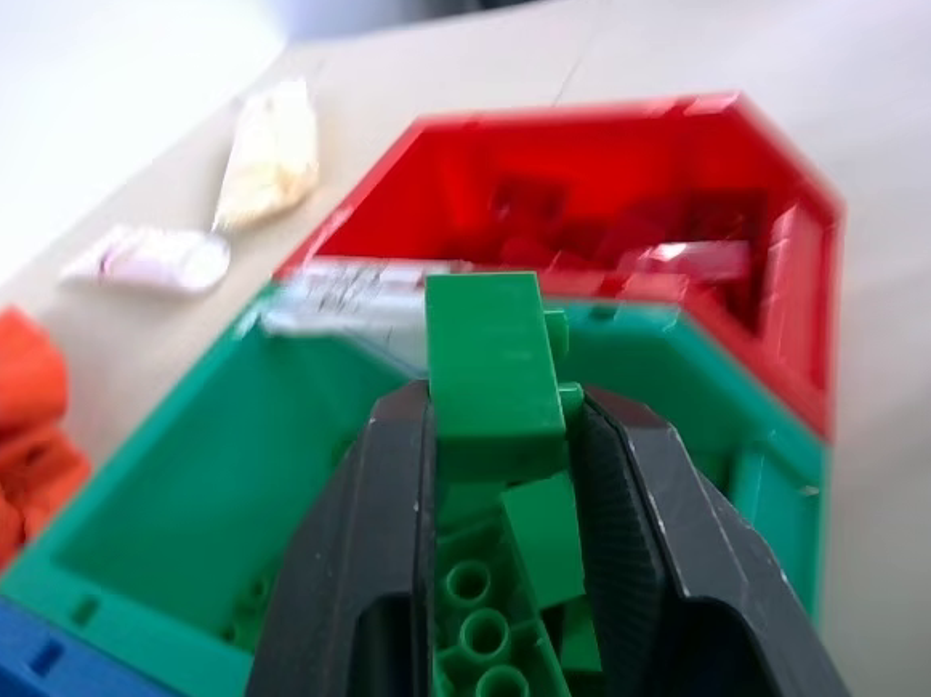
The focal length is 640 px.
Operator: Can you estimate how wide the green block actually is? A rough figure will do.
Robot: 2 cm.
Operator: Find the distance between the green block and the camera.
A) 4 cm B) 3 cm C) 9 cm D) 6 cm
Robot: C)
